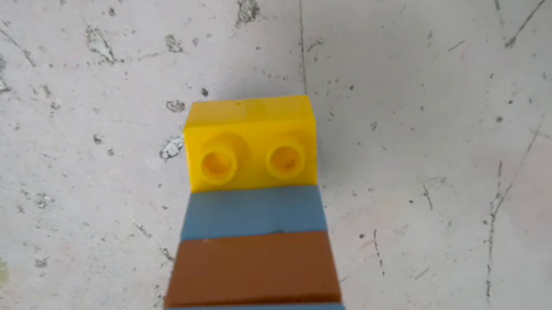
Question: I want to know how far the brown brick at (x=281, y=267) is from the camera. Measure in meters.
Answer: 0.092 m.

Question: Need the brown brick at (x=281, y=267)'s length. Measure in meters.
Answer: 0.031 m.

